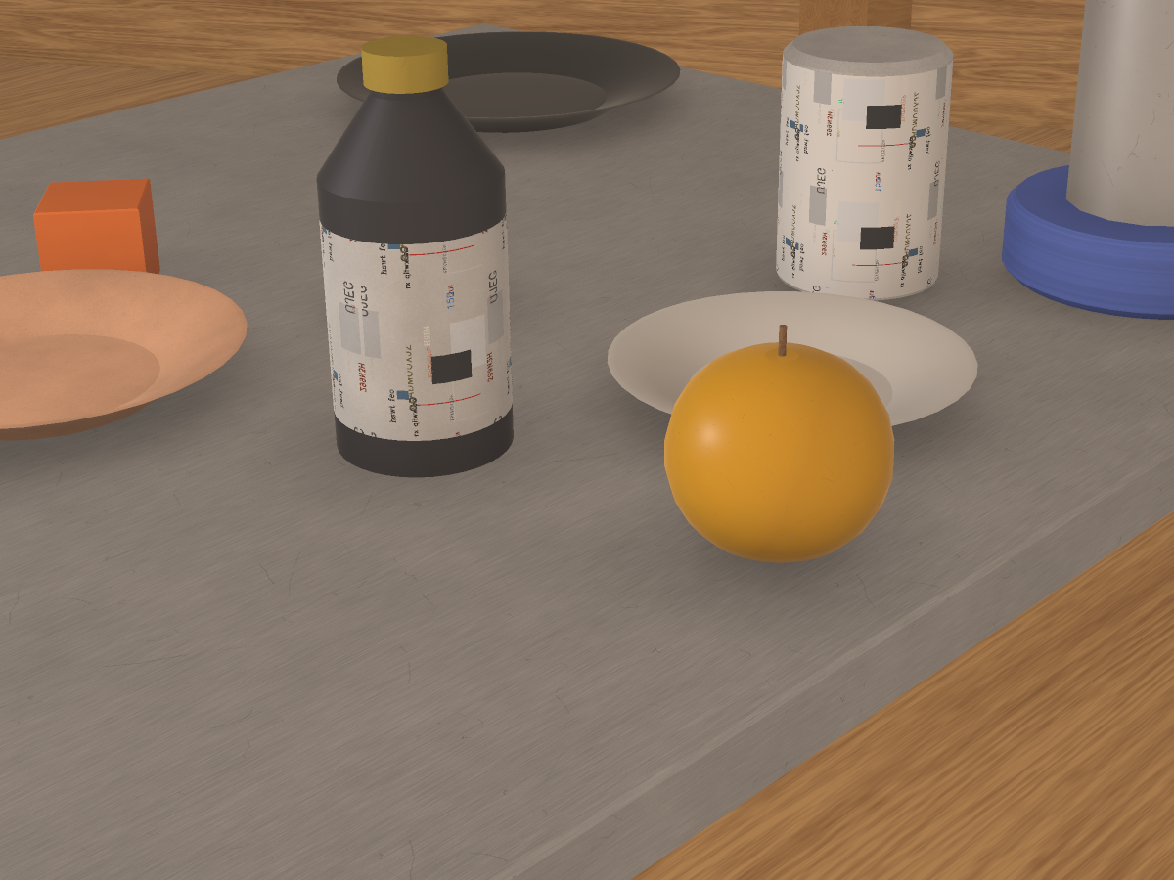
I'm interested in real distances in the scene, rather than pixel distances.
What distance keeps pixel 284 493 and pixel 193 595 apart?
3.01 inches

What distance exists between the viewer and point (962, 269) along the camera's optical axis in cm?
89.7

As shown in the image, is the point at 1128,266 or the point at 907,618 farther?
the point at 1128,266

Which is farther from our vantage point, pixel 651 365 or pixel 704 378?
pixel 651 365

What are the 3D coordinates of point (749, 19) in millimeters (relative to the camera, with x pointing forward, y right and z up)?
(4060, 345, 891)

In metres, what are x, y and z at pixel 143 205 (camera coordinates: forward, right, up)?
(0.863, -0.200, 0.105)

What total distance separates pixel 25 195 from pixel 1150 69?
0.574m

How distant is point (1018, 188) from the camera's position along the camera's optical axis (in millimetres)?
893

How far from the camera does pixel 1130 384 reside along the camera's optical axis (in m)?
0.774

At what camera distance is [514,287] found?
882mm

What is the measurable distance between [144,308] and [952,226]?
1.297 ft

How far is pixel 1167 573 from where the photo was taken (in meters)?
2.281

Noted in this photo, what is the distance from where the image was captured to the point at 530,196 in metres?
1.004

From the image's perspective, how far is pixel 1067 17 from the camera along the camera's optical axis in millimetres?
3874

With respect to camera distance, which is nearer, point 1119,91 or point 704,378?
point 704,378

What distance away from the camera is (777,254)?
87.9 cm

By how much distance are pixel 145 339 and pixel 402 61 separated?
21.9 cm
